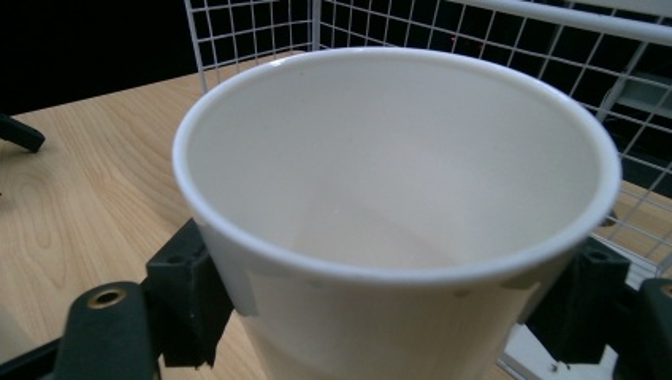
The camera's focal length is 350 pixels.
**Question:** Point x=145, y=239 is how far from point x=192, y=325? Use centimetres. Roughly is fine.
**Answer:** approximately 25 cm

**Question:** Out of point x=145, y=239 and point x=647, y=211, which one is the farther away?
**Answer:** point x=647, y=211

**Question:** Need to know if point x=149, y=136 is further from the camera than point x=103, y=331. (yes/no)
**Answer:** yes

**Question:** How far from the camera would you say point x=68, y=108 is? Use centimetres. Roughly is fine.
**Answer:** approximately 44 cm

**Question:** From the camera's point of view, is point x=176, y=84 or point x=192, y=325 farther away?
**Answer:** point x=176, y=84

